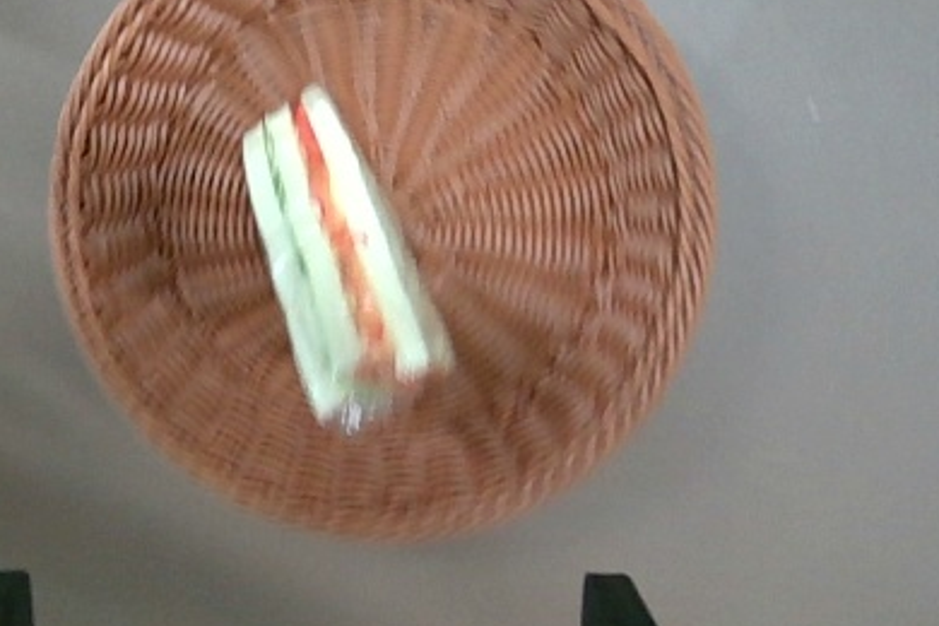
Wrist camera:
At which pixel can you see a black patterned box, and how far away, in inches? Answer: No black patterned box in view
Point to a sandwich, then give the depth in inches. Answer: (343, 263), 14.7in
